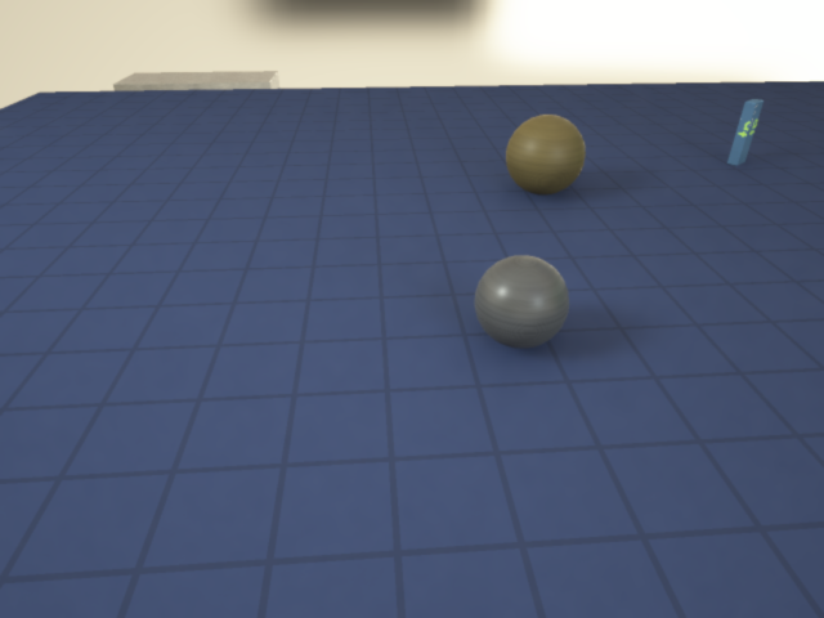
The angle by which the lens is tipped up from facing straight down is 58°.
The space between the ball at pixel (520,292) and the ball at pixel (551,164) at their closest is 180 mm.
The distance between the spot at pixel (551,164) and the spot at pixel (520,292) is 224 mm.
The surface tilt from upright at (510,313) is 15°.
